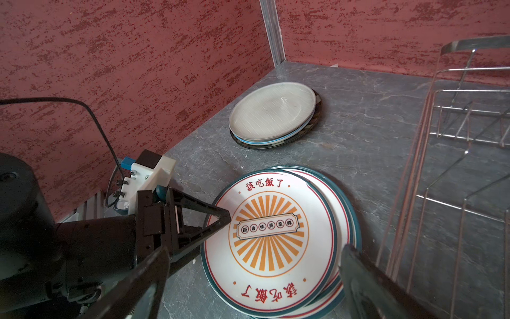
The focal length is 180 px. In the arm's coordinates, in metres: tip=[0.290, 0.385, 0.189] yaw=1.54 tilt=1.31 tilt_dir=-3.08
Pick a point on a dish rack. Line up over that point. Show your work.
Dish rack: pixel (443, 254)
Where the gripper would land: (297, 308)
Error right in the picture ≈ 0.165 m
Error up in the picture ≈ 0.038 m
Picture right, in the arm's axes = (cos(yaw), sin(yaw)) = (cos(1.54), sin(1.54)) = (0.031, 1.000)
Picture up, in the arm's axes = (-sin(yaw), cos(yaw)) = (-1.000, 0.031)
Move = error right × picture right + error up × picture up = 0.165 × (0.031, 1.000) + 0.038 × (-1.000, 0.031) = (-0.033, 0.166) m
Target = tip + move = (0.290, 0.385) + (-0.033, 0.166) = (0.257, 0.551) m
Distance to move = √((-0.033)² + 0.166²) = 0.169 m
Lined up already (within 0.02 m)? 0.169 ≥ 0.02, so no
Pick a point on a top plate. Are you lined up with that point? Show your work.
Top plate: pixel (277, 108)
Where the gripper would land: (297, 308)
Error right in the picture ≈ 0.023 m (measured in the arm's xy plane; from this camera angle, the point appears left of the landing spot)
Error up in the picture ≈ 0.360 m
Picture right, in the arm's axes = (cos(yaw), sin(yaw)) = (cos(1.54), sin(1.54)) = (0.031, 1.000)
Picture up, in the arm's axes = (-sin(yaw), cos(yaw)) = (-1.000, 0.031)
Move = error right × picture right + error up × picture up = 0.023 × (0.031, 1.000) + 0.360 × (-1.000, 0.031) = (-0.359, 0.034) m
Target = tip + move = (0.290, 0.385) + (-0.359, 0.034) = (-0.069, 0.419) m
Distance to move = √((-0.359)² + 0.034²) = 0.361 m
Lined up (within 0.02 m)? 0.361 ≥ 0.02, so no
